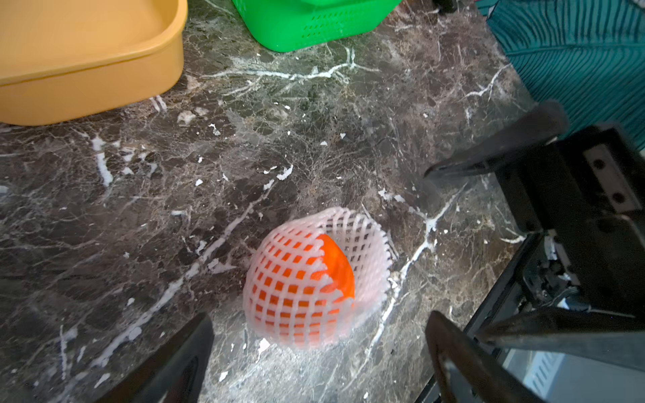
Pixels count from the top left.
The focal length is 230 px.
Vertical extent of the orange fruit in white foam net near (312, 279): 0.09 meters.
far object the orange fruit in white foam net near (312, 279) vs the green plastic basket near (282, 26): The green plastic basket.
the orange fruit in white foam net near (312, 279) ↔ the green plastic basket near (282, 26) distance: 0.22 meters.
